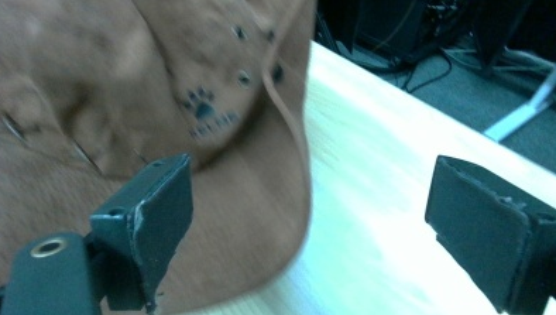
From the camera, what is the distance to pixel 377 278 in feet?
0.926

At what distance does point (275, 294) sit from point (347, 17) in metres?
1.561

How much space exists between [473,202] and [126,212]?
82 mm

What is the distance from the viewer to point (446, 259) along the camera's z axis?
0.296m

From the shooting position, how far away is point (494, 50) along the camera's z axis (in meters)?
1.449

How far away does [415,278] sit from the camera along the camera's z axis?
0.282m

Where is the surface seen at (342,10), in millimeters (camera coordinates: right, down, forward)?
(322, -737, 1533)

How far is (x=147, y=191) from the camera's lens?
2.89 inches

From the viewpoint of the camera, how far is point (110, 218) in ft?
0.205

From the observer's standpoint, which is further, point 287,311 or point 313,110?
point 313,110

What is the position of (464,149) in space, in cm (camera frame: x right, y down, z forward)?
(24.5, -1.1, 39.9)

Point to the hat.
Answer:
(123, 108)

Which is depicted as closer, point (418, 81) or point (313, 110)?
point (313, 110)

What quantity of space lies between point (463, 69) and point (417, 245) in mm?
1735

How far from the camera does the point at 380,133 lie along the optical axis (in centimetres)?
42.0

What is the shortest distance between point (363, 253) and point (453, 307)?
8.6 cm

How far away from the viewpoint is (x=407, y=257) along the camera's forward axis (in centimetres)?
29.7
